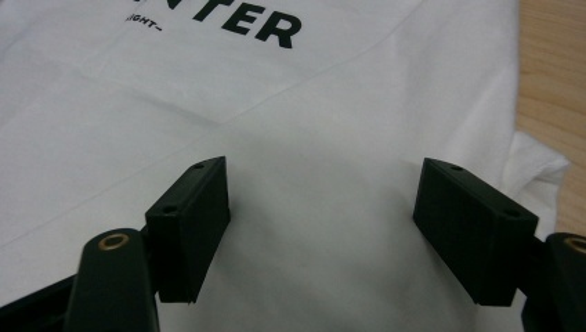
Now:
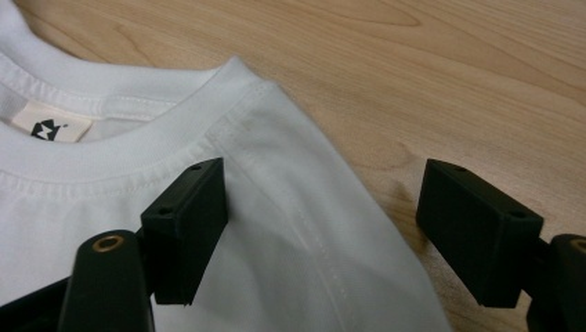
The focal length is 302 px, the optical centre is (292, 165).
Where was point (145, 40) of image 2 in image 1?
out of view
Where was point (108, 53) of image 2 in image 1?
out of view
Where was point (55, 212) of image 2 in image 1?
out of view
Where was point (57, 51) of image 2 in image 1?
out of view
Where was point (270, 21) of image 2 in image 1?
out of view
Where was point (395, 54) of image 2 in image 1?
out of view
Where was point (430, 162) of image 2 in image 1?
on the gripper
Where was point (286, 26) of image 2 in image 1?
out of view
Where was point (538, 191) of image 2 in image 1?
out of view
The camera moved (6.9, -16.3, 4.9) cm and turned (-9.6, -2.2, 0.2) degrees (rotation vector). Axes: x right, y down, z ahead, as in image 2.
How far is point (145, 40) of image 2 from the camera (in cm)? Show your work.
In image 1: out of view, so can't triangulate
Estimated depth: about 13.3 cm
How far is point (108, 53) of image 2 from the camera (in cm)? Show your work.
In image 1: out of view, so can't triangulate
Estimated depth: about 13.1 cm
